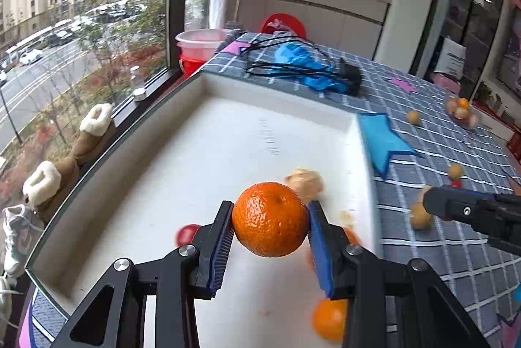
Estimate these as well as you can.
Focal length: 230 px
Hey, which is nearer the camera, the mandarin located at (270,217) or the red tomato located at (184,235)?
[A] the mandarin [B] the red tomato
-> [A] the mandarin
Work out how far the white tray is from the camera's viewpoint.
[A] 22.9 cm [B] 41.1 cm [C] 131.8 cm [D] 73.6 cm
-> [A] 22.9 cm
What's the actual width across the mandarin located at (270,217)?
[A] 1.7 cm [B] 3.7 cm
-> [B] 3.7 cm
